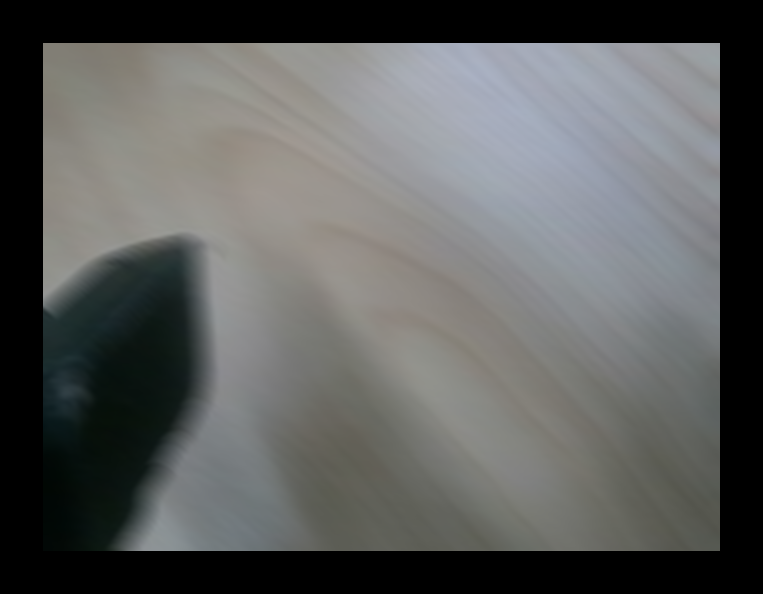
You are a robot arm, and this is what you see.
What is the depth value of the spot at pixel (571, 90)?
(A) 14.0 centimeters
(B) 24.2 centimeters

A

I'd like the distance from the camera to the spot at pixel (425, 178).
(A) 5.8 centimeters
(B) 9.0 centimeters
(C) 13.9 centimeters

C

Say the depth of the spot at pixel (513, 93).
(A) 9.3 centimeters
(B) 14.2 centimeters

B

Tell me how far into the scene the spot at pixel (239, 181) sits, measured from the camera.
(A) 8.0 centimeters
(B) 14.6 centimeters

B

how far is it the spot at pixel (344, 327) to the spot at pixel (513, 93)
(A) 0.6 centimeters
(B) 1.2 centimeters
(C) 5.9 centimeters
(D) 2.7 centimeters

C

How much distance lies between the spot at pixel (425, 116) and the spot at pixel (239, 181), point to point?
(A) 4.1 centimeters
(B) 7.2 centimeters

A

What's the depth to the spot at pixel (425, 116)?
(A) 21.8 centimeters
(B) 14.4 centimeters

B

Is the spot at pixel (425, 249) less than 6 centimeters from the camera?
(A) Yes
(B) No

B

